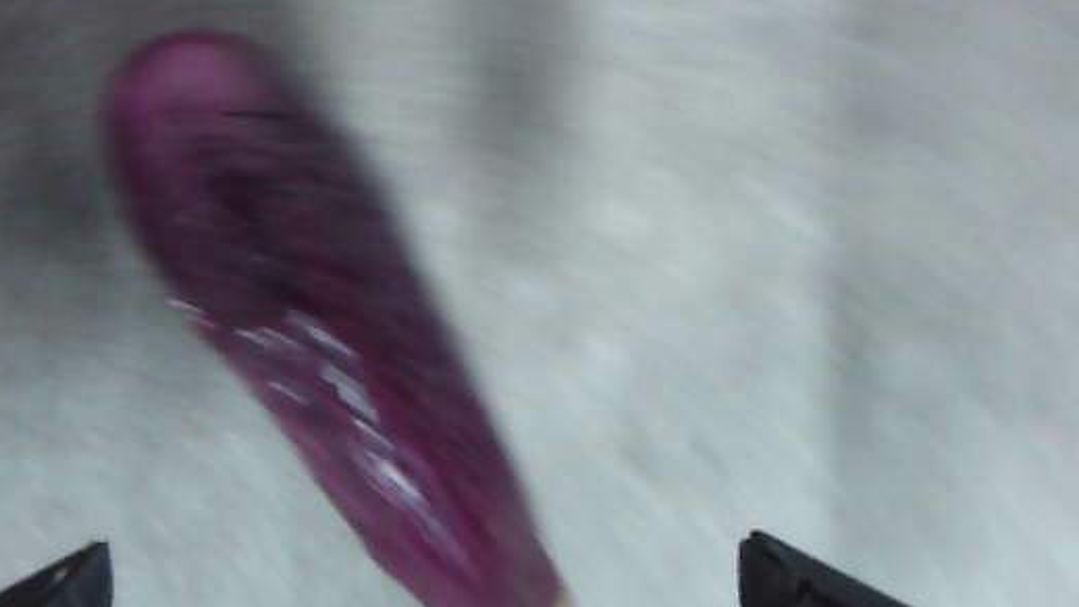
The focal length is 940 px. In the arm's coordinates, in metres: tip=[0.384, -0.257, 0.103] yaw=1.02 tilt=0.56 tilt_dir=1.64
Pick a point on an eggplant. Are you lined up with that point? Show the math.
Eggplant: pixel (339, 366)
Where the gripper would land: (252, 484)
Error right in the picture ≈ 0.006 m
Error up in the picture ≈ 0.027 m
Picture right, in the arm's axes = (cos(yaw), sin(yaw)) = (cos(1.02), sin(1.02)) = (0.523, 0.852)
Picture up, in the arm's axes = (-sin(yaw), cos(yaw)) = (-0.852, 0.523)
Move = error right × picture right + error up × picture up = 0.006 × (0.523, 0.852) + 0.027 × (-0.852, 0.523) = (-0.020, 0.019) m
Goal = tip + move = (0.384, -0.257) + (-0.020, 0.019) = (0.364, -0.238) m
Length of the move = √((-0.020)² + 0.019²) = 0.028 m
Lined up (within 0.02 m)? 0.028 ≥ 0.02, so no
